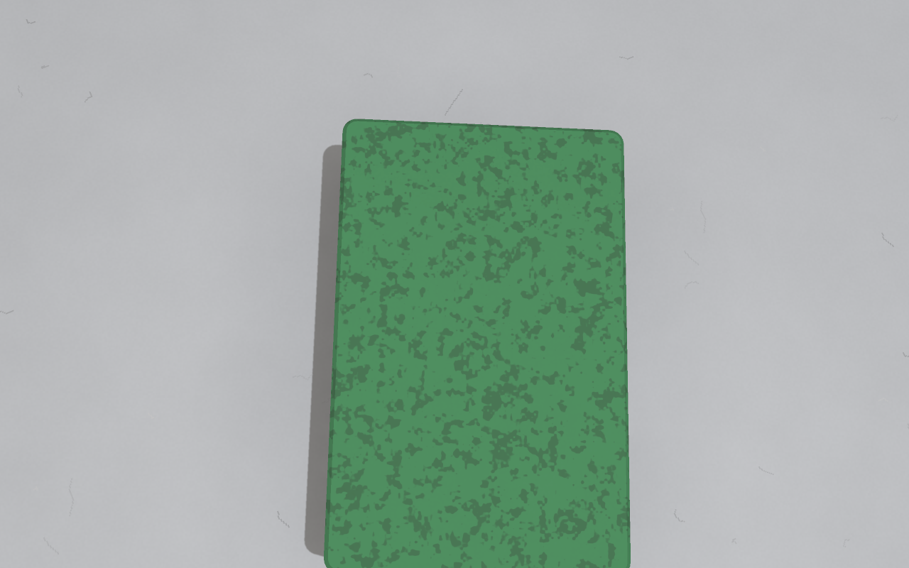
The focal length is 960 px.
farther item, the point at (187, 37) vs the sponge @ (479, 349) = The point at (187, 37).
farther item, the point at (548, 113) vs the point at (587, 341) = The point at (548, 113).
farther item, the point at (329, 262) vs the point at (349, 484) = The point at (329, 262).
